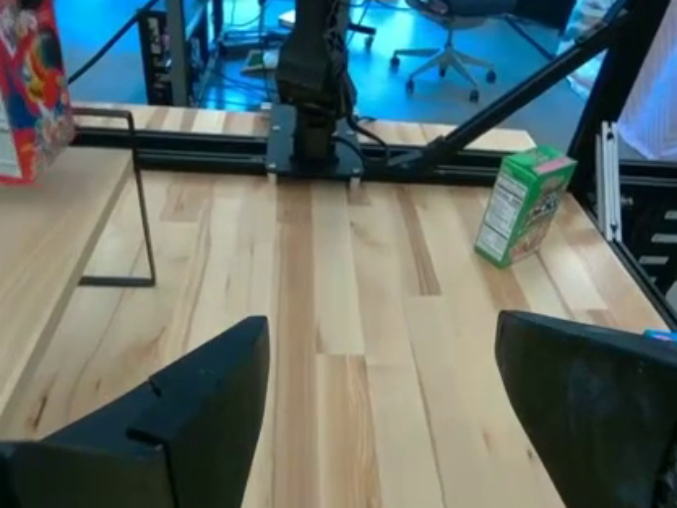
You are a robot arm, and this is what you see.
How much larger is the depth of the surface at column 518, row 46 than that of the surface at column 366, row 484?
A. 1602cm
B. 196cm
C. 795cm
D. 394cm
D
Judge whether the surface at column 280, row 226 lies more than 26cm away from the camera.
A. Yes
B. No
A
between the surface at column 520, row 257 and the surface at column 332, row 469 which is further from camera
A. the surface at column 332, row 469
B. the surface at column 520, row 257
B
Looking at this photo, is the surface at column 637, row 177 farther from the camera than the surface at column 455, row 17?
A. No
B. Yes
A
